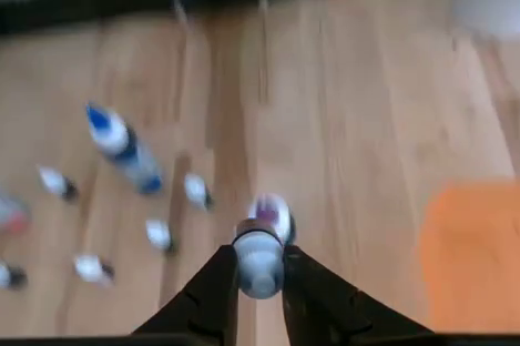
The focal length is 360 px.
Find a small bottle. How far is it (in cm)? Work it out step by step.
Position in the image: (122, 148)
Edges: (111, 160), (135, 136)
Span in pixels = √((135 − 111)² + (160 − 136)²) = 34 px
Real span ≈ 3.0 cm
Depth = focal length × real span / span in pixels = 360 × 3.0 / 34 = 31.8 cm
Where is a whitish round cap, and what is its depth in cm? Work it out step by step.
Position in the image: (257, 246)
Edges: (257, 231), (257, 297)
Span in pixels = 297 − 231 = 66 px
Real span ≈ 2.0 cm
Depth = focal length × real span / span in pixels = 360 × 2.0 / 66 = 10.9 cm
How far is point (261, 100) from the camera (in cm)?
38.9
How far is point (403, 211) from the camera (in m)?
0.31
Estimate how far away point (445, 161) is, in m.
0.32
